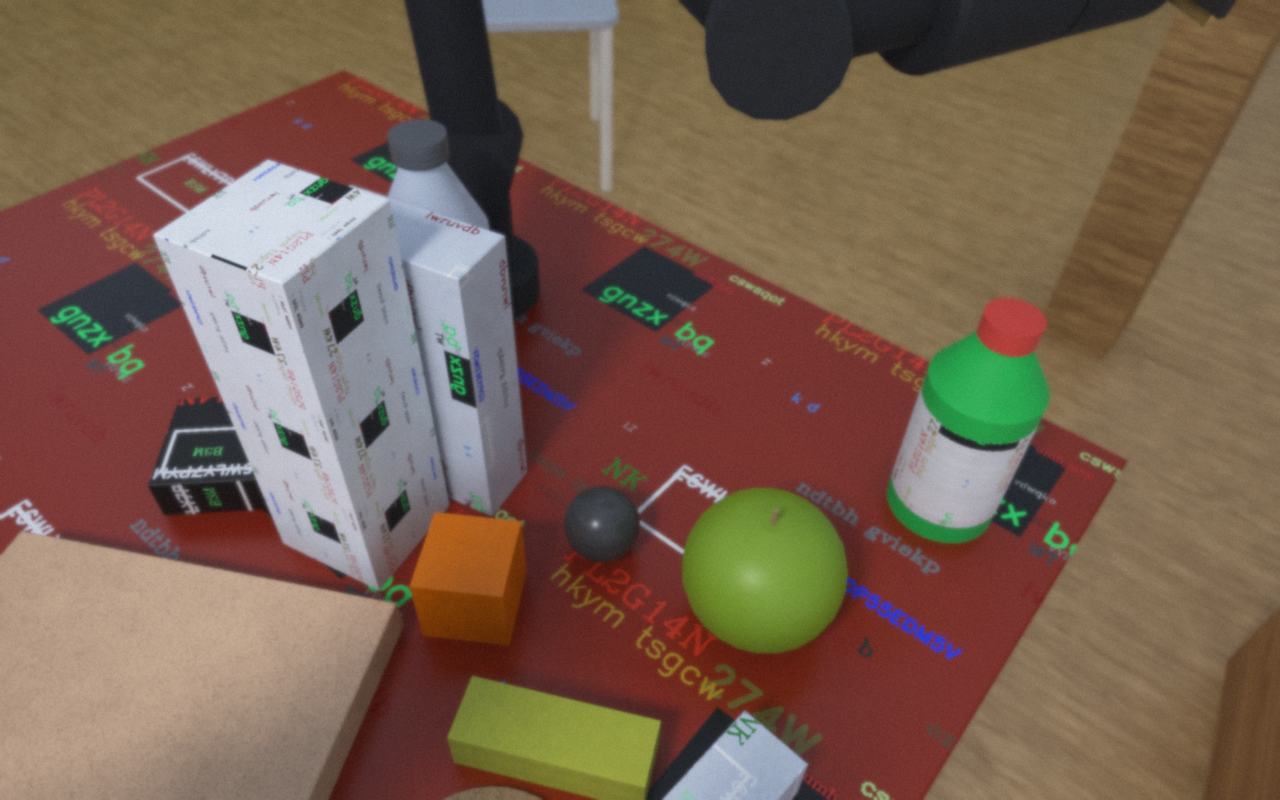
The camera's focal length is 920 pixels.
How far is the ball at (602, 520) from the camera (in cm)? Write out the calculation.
Actual size: about 4.1 cm
Edge pixels: (602, 486), (602, 562)
Size in the image = 562 - 486 = 76 px
Depth = focal length * actual size / size in the image = 920 * 4.1 / 76 = 49.6 cm
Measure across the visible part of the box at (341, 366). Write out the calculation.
Actual size: about 9.6 cm
Edge pixels: (229, 414), (415, 336)
Size in the image = sqrt((415 - 229)^2 + (414 - 336)^2) = 202 px
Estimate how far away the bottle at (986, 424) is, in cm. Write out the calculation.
Actual size: about 6.1 cm
Edge pixels: (919, 393), (1028, 444)
Size in the image = sqrt((1028 - 919)^2 + (444 - 393)^2) = 120 px
Depth = focal length * actual size / size in the image = 920 * 6.1 / 120 = 46.8 cm
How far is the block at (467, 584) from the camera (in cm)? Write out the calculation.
Actual size: about 6.4 cm
Edge pixels: (461, 639), (475, 516)
Size in the image = sqrt((475 - 461)^2 + (639 - 516)^2) = 124 px
Depth = focal length * actual size / size in the image = 920 * 6.4 / 124 = 47.5 cm
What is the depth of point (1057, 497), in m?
0.562
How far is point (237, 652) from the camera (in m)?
0.449
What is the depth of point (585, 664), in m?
0.475
